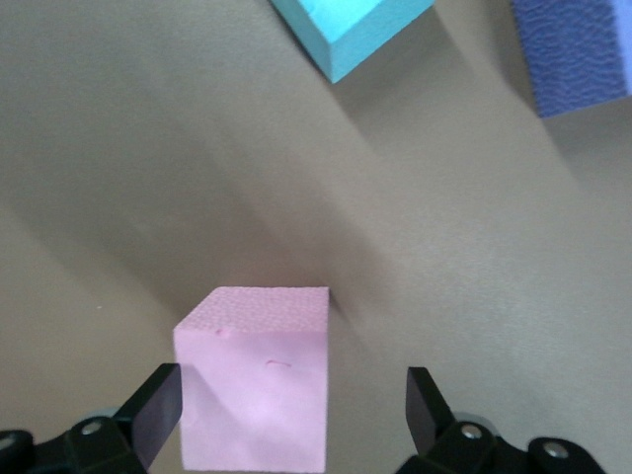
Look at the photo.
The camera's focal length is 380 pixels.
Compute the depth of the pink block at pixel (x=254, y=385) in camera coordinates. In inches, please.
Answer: The depth is 6 inches.
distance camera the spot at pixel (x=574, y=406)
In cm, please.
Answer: Maybe 21 centimetres.
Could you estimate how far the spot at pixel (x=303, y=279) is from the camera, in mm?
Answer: 202 millimetres, roughly.
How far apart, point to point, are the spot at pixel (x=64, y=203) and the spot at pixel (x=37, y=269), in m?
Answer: Around 0.04 metres, point to point.
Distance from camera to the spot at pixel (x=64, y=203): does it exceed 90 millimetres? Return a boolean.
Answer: true
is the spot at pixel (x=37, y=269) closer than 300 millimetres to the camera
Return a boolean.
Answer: true
